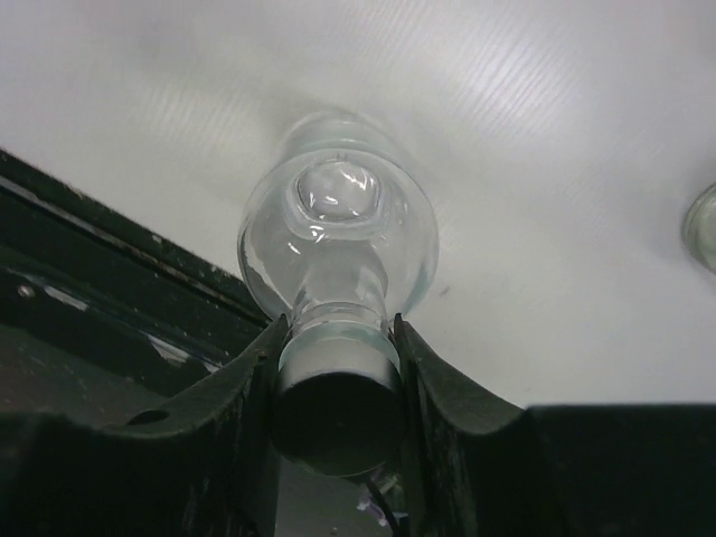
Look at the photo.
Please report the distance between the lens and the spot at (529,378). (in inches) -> The range from the camera to the spot at (529,378) is 16.6 in.
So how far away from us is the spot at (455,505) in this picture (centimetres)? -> The spot at (455,505) is at a depth of 6.1 cm.
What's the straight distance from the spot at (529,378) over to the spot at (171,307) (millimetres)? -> Straight-line distance, the spot at (529,378) to the spot at (171,307): 339 mm.
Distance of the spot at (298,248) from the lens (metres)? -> The depth of the spot at (298,248) is 0.173 m.
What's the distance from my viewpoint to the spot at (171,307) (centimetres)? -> From the lens, the spot at (171,307) is about 38.5 cm away.
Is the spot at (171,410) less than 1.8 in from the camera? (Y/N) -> N.
